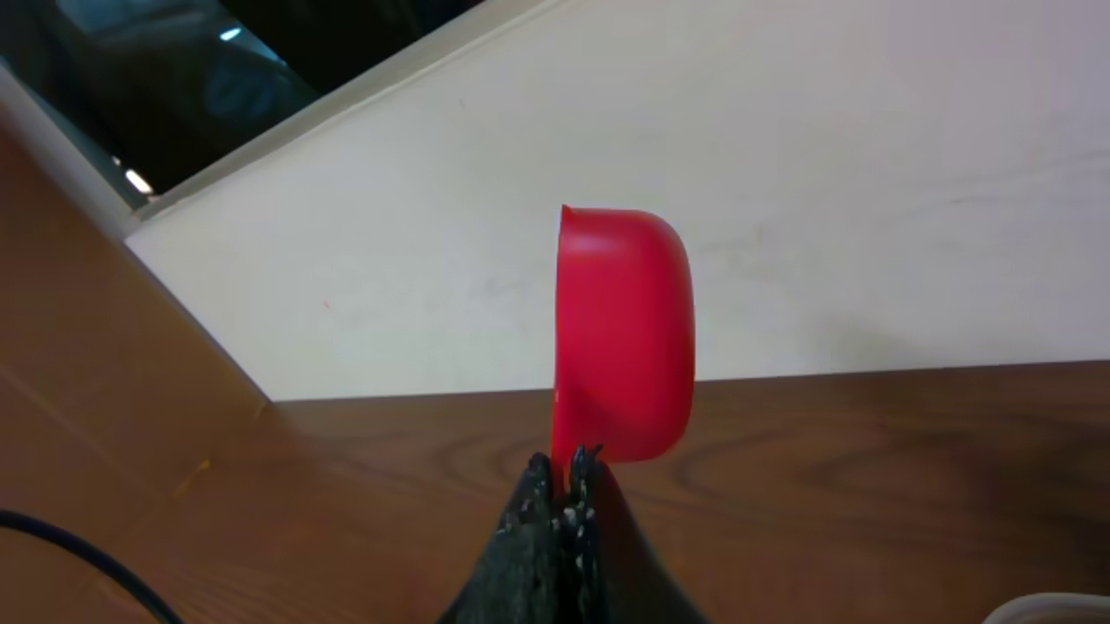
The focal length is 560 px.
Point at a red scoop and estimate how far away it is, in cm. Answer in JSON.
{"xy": [621, 288], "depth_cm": 10.1}
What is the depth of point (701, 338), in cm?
52.0
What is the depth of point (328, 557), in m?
0.587
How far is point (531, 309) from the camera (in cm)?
58.8
